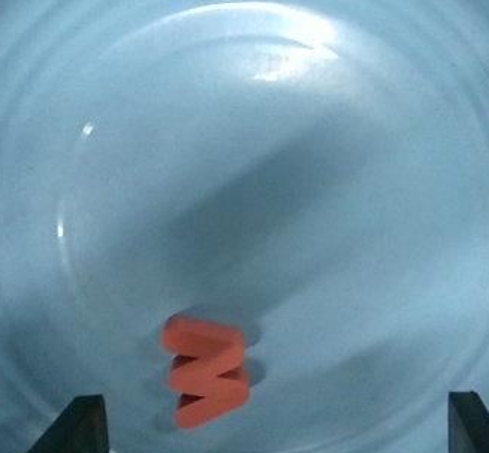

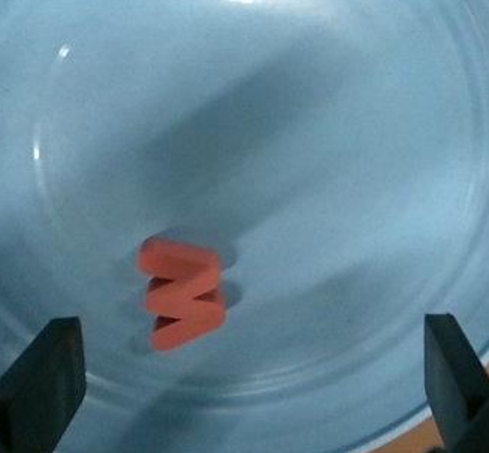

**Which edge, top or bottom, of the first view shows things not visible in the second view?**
top

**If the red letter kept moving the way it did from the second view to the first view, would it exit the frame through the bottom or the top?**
the bottom

